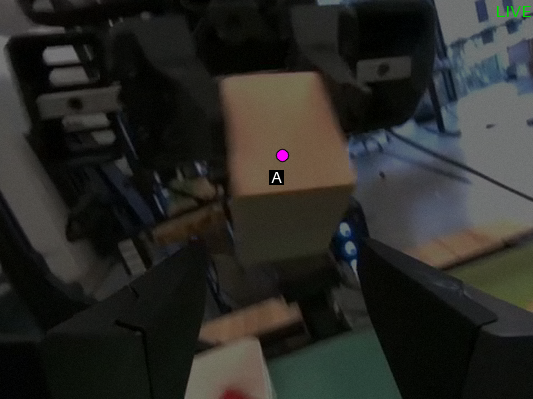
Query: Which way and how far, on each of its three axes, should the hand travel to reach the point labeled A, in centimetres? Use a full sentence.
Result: In gripper coordinates, the offset from the fingertips to the point labeled A is 0.4 cm to the left, 3.2 cm up and 0.3 cm back.
